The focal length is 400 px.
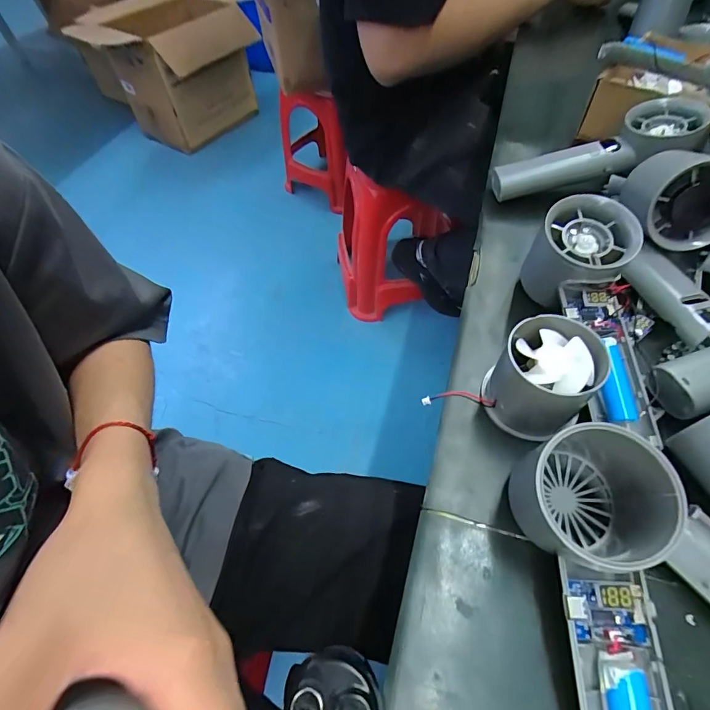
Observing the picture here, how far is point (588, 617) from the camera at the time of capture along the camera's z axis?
0.554ft

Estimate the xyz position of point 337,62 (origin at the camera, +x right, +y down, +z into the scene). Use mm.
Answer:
(-28, -473, 654)

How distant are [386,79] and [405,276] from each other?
0.533m

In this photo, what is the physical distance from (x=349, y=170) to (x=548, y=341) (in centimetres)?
90.8

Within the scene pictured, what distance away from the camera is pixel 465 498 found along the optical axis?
0.224 m

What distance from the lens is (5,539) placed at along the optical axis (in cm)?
23.7

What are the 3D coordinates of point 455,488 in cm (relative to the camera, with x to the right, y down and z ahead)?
(5.7, 7.5, 22.8)

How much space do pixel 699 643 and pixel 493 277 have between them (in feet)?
0.768

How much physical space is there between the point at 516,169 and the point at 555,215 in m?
0.107

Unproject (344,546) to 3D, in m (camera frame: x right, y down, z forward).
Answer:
(-0.008, 0.147, 0.309)

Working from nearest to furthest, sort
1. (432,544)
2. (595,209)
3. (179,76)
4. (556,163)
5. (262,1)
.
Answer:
(432,544), (595,209), (556,163), (262,1), (179,76)

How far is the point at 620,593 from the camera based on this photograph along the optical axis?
16.4cm

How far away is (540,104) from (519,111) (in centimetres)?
8.0

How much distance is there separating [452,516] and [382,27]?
62.8 centimetres

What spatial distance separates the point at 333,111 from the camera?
1084mm

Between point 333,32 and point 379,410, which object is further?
point 379,410

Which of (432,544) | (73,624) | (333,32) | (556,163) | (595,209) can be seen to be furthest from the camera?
(333,32)

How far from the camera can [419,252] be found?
1.031 m

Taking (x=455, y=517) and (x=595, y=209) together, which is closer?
(x=455, y=517)

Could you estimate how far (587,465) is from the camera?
0.715 ft

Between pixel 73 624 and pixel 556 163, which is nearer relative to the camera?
pixel 73 624

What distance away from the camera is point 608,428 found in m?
0.178

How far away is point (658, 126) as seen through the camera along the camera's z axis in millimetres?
326
